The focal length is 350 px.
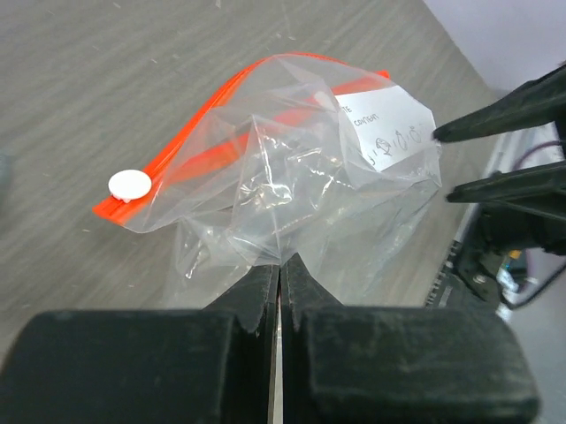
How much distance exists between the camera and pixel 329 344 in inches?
1.28

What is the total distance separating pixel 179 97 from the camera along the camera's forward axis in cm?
31.4

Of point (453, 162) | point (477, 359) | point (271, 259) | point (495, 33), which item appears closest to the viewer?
point (477, 359)

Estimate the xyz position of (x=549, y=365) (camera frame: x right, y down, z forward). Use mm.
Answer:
(370, 211, 477)

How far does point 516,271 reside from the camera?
490 mm

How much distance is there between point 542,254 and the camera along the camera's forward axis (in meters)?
0.534

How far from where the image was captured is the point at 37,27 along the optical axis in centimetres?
27.1

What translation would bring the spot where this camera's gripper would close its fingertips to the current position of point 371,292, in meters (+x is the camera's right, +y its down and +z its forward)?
(0.095, 0.066, 0.214)

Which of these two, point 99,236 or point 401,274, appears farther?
point 401,274

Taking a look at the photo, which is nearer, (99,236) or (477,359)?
(477,359)

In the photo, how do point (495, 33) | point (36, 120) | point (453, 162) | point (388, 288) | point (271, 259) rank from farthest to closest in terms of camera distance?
point (495, 33) > point (453, 162) > point (388, 288) > point (36, 120) > point (271, 259)

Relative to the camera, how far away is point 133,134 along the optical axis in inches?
11.32

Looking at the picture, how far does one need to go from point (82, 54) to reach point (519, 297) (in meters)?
0.589

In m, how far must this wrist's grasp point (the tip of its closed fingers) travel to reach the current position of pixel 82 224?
0.181

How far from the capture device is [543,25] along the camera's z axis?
53.0 centimetres

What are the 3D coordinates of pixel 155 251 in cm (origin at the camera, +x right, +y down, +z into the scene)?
(-10.1, 3.0, 27.4)

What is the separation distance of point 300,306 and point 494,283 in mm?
458

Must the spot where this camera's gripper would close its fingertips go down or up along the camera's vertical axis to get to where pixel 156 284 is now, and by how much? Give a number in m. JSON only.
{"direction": "down", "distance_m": 0.039}

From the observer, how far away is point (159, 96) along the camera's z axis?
0.305 meters

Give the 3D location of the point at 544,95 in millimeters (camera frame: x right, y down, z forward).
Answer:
(102, -46, 134)

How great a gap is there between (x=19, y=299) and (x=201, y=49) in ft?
0.856

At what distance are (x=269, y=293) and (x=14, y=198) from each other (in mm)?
238

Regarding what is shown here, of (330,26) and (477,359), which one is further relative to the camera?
(330,26)

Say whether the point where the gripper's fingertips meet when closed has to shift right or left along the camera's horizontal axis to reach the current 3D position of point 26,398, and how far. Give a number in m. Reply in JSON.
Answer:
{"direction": "left", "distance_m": 0.020}

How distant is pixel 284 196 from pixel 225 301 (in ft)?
0.137

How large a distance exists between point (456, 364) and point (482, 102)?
2.095 feet

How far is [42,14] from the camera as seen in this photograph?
27.6 cm
